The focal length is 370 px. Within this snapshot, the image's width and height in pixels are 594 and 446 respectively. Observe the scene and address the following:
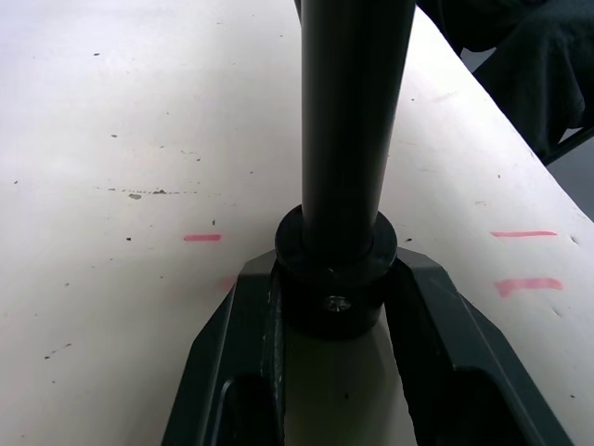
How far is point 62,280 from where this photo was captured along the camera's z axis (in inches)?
4.06

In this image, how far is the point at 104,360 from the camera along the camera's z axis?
8.8cm

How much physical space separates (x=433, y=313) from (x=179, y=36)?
0.220 metres

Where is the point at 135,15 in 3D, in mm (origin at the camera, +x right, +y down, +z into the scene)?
(-106, -138, 236)

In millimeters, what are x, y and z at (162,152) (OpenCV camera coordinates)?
(-52, -28, 142)

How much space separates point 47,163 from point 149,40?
11.4 cm

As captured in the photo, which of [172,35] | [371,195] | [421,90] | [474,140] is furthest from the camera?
[172,35]

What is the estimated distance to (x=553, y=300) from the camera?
10.4 cm

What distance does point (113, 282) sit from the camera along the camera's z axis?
0.103m

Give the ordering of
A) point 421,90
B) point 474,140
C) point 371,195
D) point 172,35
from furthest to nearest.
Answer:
point 172,35 > point 421,90 > point 474,140 > point 371,195

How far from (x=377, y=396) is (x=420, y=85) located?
160 millimetres

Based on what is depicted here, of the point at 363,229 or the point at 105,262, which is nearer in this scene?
the point at 363,229

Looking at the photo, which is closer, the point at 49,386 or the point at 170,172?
the point at 49,386

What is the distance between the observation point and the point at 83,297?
0.099m

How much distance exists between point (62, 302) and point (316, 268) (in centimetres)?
7.2

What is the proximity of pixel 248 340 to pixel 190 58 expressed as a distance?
0.183m

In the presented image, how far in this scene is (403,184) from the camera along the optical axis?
0.446 feet

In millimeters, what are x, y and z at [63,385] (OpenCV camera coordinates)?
(-54, 37, 84)

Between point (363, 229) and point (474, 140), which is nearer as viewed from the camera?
point (363, 229)

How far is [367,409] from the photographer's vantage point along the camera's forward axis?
3.21 inches

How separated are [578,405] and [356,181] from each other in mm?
77

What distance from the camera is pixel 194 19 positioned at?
234 mm

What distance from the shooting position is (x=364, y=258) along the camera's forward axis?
0.078 meters
